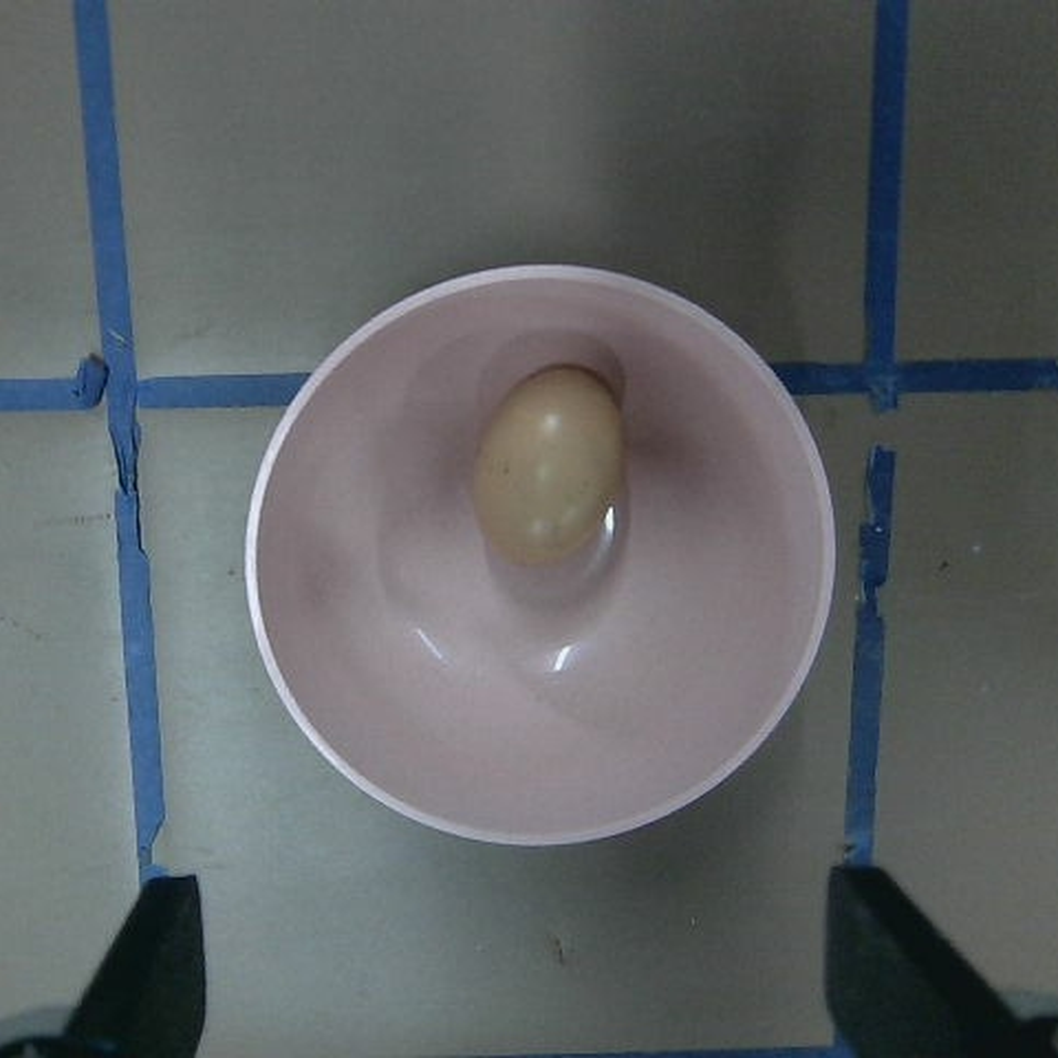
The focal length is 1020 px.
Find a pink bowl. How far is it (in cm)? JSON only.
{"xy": [505, 704], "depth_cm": 31.6}
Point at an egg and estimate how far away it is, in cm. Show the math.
Location: (545, 486)
Endpoints: (547, 369), (547, 563)
Size in the image = 563 - 369 = 194 px
Actual size ~ 5.5 cm
Distance from the camera = focal length * actual size / size in the image = 1020 * 5.5 / 194 = 28.9 cm
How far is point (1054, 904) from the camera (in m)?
0.345
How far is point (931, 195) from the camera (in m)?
0.308
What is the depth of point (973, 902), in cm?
34.5
